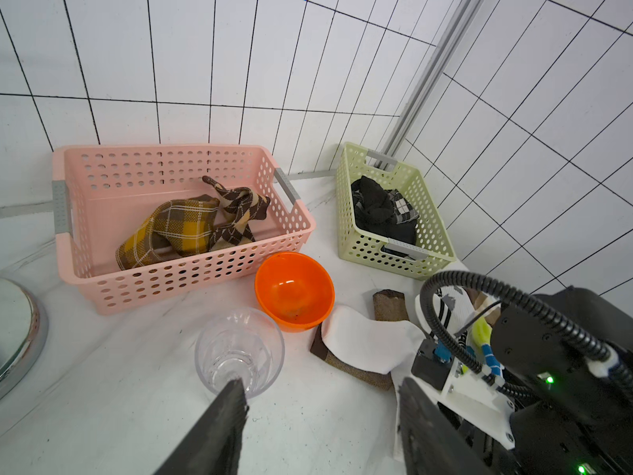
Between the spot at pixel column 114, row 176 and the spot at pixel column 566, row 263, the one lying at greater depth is the spot at pixel column 566, row 263.
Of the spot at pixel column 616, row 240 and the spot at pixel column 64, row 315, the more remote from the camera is the spot at pixel column 616, row 240.
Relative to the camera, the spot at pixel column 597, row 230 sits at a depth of 485 millimeters.
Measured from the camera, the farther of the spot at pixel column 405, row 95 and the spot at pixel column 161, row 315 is the spot at pixel column 405, row 95.
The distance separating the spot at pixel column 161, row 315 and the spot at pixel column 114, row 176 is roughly 218 millimeters.
